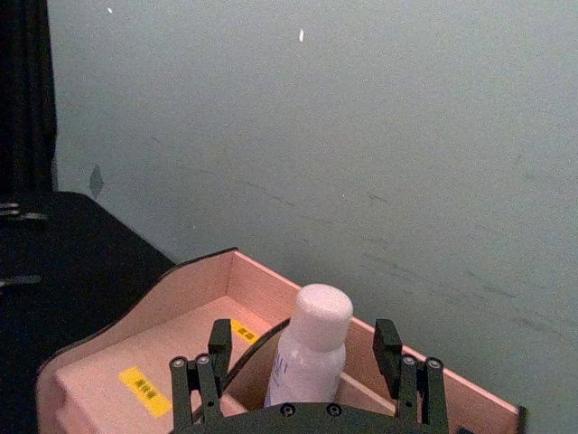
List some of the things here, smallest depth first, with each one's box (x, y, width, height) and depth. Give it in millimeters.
1. white bottle: [265, 284, 88, 123]; 209 mm
2. black curtain: [0, 0, 56, 194]; 779 mm

